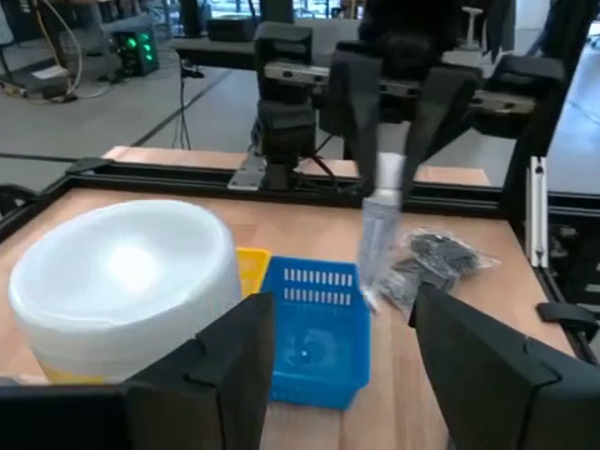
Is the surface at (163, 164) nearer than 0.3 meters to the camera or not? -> no
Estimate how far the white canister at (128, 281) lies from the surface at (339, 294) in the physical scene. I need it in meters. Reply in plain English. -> I'd say 0.294 meters.
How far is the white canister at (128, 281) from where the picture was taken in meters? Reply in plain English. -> The depth is 0.182 meters.
